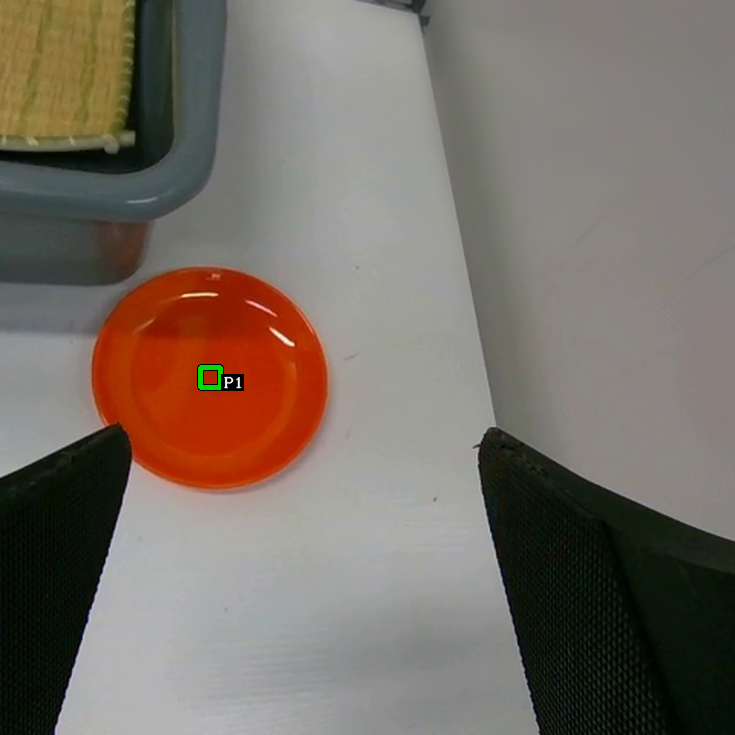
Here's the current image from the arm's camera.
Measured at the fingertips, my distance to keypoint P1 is 25.8 cm.
